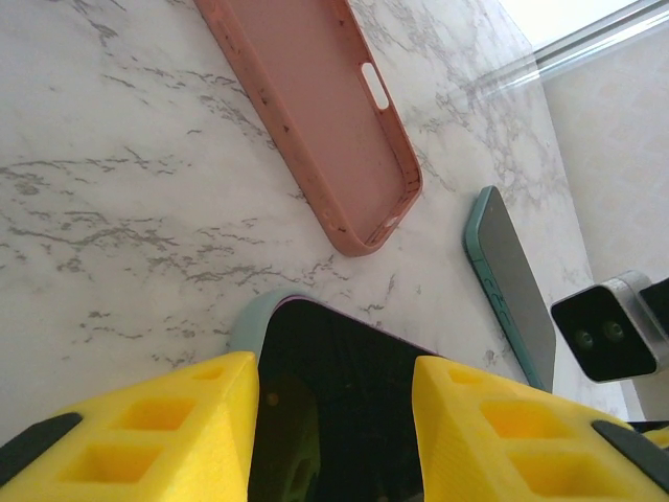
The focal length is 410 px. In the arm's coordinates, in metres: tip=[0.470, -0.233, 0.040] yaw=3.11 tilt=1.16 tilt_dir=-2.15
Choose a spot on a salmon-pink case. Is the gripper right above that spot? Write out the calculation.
Salmon-pink case: at (298, 54)
Going straight down, the gripper lands at: (296, 379)
Gap right in the image ~ 0.001 m
Gap up in the image ~ 0.117 m
Image right, in the arm's axes = (cos(yaw), sin(yaw)) = (cos(3.11), sin(3.11)) = (-1.000, 0.032)
Image up, in the arm's axes = (-sin(yaw), cos(yaw)) = (-0.032, -1.000)
Move = gap right * image right + gap up * image up = 0.001 * (-1.000, 0.032) + 0.117 * (-0.032, -1.000) = (-0.005, -0.117) m
New position = tip + move = (0.470, -0.233) + (-0.005, -0.117) = (0.465, -0.350) m
Distance to move = sqrt((-0.005)**2 + (-0.117)**2) = 0.117 m
Lined up (within 0.02 m)? 0.117 >= 0.02, so no
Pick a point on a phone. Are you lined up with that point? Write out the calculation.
Phone: at (493, 248)
Going straight down, the gripper lands at: (296, 379)
Gap right in the image ~ 0.165 m
Gap up in the image ~ 0.088 m
Image right, in the arm's axes = (cos(yaw), sin(yaw)) = (cos(3.11), sin(3.11)) = (-1.000, 0.032)
Image up, in the arm's axes = (-sin(yaw), cos(yaw)) = (-0.032, -1.000)
Move = gap right * image right + gap up * image up = 0.165 * (-1.000, 0.032) + 0.088 * (-0.032, -1.000) = (-0.168, -0.083) m
New position = tip + move = (0.470, -0.233) + (-0.168, -0.083) = (0.302, -0.316) m
Distance to move = sqrt((-0.168)**2 + (-0.083)**2) = 0.187 m
Lined up (within 0.02 m)? 0.187 >= 0.02, so no
